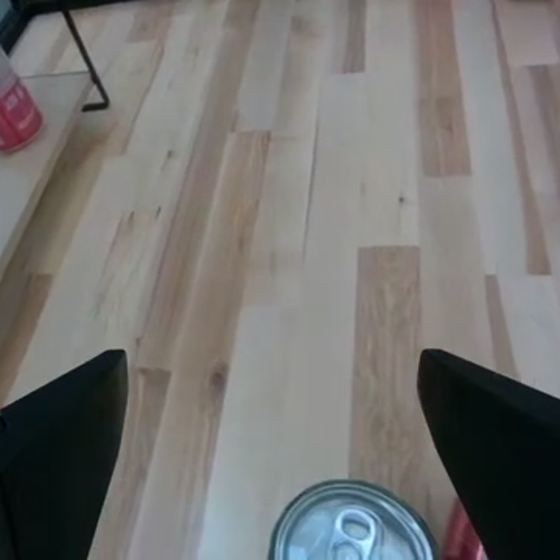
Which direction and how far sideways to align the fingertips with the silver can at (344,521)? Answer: right by 0.032 m
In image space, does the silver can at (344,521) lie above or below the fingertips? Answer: below
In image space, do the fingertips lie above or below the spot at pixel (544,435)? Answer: above
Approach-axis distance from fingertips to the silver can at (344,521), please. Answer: 0.046 m
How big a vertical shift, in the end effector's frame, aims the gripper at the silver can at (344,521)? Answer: down by 0.088 m
